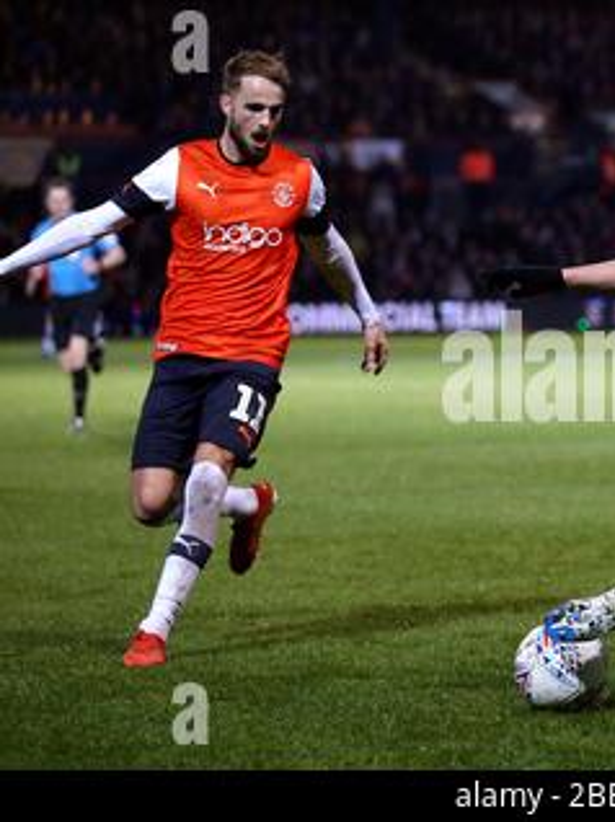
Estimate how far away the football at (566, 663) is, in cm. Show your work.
Endpoints: (513, 666), (606, 666)
Real span ~ 32.0 cm
Apparent span = 606 - 513 = 93 px
Focal length ~ 4300 px
Depth = focal length * real span / apparent span = 4300 * 32.0 / 93 = 1479.6 cm
